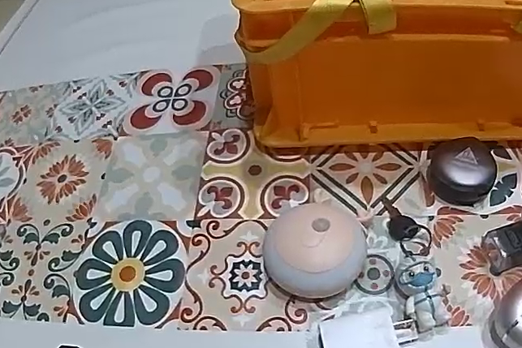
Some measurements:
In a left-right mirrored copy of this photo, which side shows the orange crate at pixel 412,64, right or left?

left

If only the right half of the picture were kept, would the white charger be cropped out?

no

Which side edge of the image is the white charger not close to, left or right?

left

